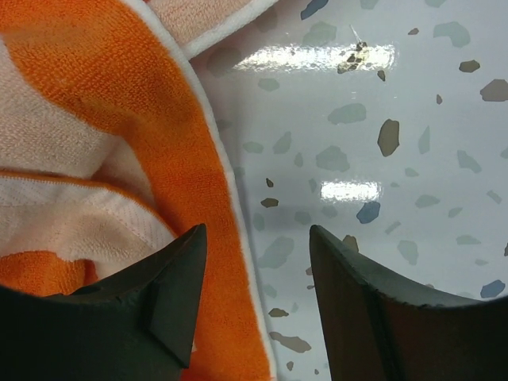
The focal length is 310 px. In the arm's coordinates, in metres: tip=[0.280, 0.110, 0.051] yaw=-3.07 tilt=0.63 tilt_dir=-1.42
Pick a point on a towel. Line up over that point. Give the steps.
Towel: pixel (115, 164)
Going straight down, the gripper lands at: (262, 207)
Offset right in the image ≈ -0.081 m
Offset up in the image ≈ 0.029 m
Image right, in the arm's axes = (cos(yaw), sin(yaw)) = (cos(-3.07), sin(-3.07)) = (-0.997, -0.072)
Image up, in the arm's axes = (-sin(yaw), cos(yaw)) = (0.072, -0.997)
Move = offset right × image right + offset up × image up = -0.081 × (-0.997, -0.072) + 0.029 × (0.072, -0.997) = (0.083, -0.023) m
Goal = tip + move = (0.280, 0.110) + (0.083, -0.023) = (0.363, 0.087) m
Length of the move = √(0.083² + (-0.023)²) = 0.086 m
Lined up to begin with (within 0.02 m)? 0.086 ≥ 0.02, so no
